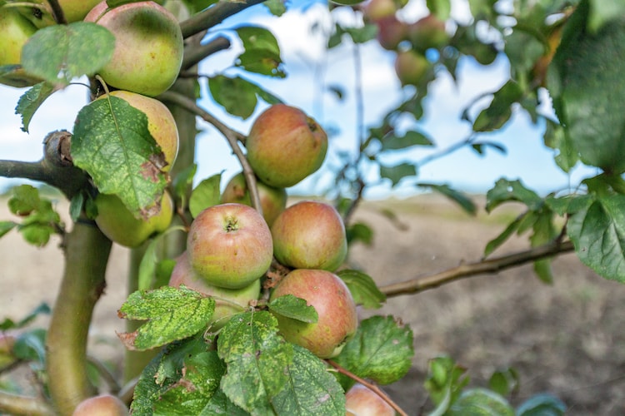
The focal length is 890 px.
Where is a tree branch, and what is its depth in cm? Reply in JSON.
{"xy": [477, 269], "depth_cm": 88.6}
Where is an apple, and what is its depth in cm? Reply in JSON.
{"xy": [219, 294], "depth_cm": 65.7}
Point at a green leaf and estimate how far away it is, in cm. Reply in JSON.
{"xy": [120, 153], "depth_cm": 59.7}
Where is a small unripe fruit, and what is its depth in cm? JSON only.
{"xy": [285, 146], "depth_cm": 73.3}
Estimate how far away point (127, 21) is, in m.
0.62
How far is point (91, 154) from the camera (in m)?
0.59
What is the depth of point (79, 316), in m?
0.79
